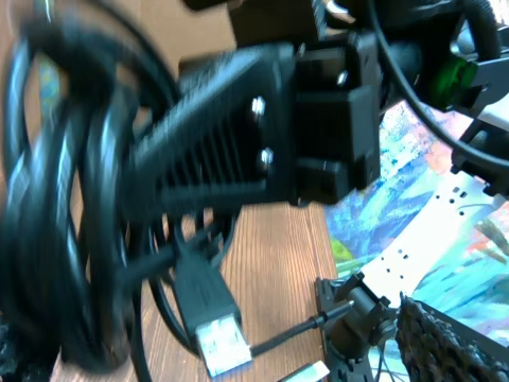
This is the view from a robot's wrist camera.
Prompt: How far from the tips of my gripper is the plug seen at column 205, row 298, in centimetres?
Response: 1.0 cm

